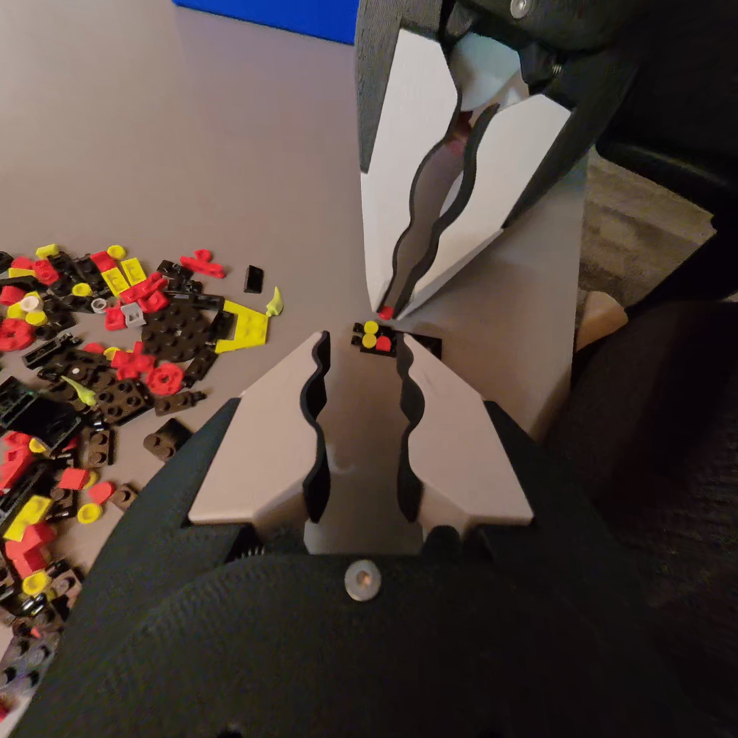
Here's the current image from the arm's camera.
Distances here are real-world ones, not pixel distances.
distance between the point at column 0, row 203 and the point at column 209, row 400 ... 16.4 cm
distance between the point at column 565, row 300 and the point at column 240, row 449 ... 23.1 cm
distance between the point at column 312, row 528 and the point at column 107, row 253 ... 17.8 cm
the point at column 240, row 449/the point at column 0, row 203 closer to camera ... the point at column 240, row 449
nearer to lens (the point at column 565, row 300 / the point at column 209, row 400) ... the point at column 209, row 400
measured depth of the point at column 704, row 247 ... 28.4 cm
the point at column 107, row 253 depth (from camera) ... 16.5 cm
depth reading for the point at column 312, row 528 ... 14.5 cm
